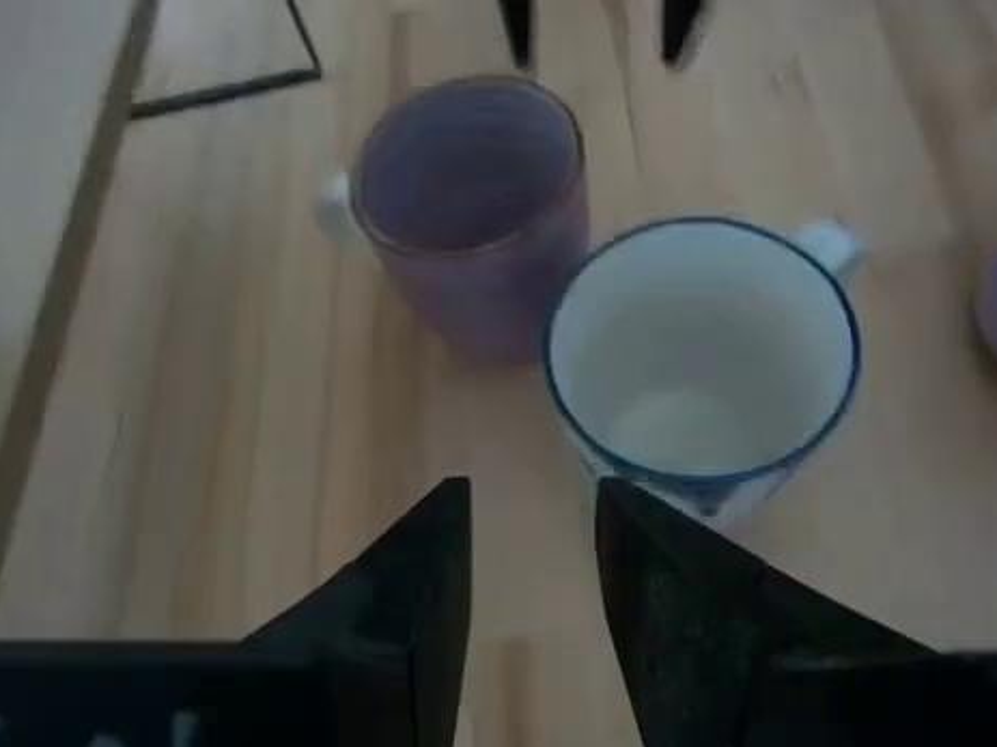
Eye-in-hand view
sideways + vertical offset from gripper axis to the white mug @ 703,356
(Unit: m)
0.073 metres to the right, 0.021 metres down.
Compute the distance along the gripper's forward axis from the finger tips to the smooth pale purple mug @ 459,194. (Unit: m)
0.209 metres.
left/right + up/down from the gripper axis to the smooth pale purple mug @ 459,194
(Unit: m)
0.020 metres to the left, 0.034 metres up.
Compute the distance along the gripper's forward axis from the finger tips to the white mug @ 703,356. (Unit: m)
0.157 metres.
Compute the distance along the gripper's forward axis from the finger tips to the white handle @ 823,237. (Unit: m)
0.120 metres.
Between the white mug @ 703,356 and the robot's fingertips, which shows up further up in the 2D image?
The white mug @ 703,356.
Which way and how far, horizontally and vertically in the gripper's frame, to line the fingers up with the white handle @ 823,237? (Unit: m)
0.094 metres to the right, 0.028 metres up.
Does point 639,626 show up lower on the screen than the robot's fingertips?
Yes.
